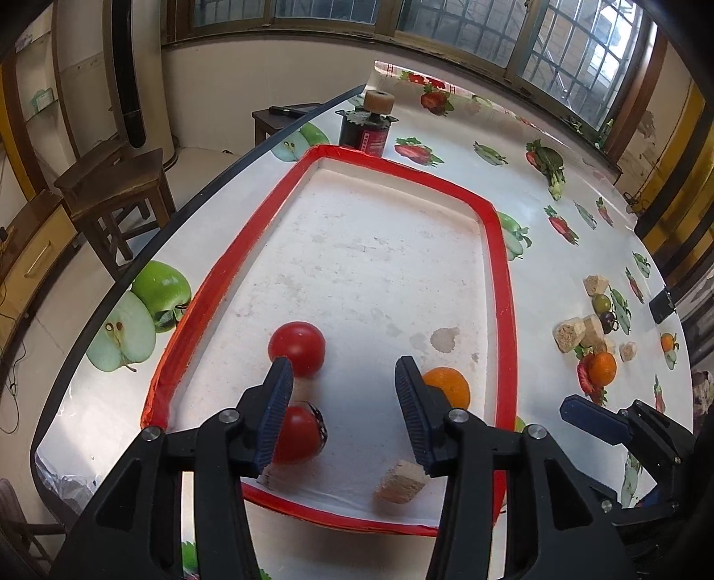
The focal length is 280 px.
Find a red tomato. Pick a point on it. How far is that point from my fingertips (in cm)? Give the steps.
Where the fingertips would meet: at (342, 364), depth ≈ 13.1 cm
Red tomato: at (298, 341), depth ≈ 14.4 cm
Forward = object depth - fingertip depth = 14.4 - 13.1 = 1.3 cm
Right of the fingertips ≈ -2.3 cm
Down from the fingertips ≈ -0.9 cm
Total distance = √(forward² + right² + down²) = √(1.3² + (-2.3)² + (-0.9)²) = 2.8 cm
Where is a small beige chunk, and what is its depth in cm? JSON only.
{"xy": [405, 480], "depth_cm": 11.5}
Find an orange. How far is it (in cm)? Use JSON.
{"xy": [447, 379], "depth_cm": 14.4}
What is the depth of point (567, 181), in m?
0.458
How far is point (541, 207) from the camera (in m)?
0.351
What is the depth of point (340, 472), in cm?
13.2
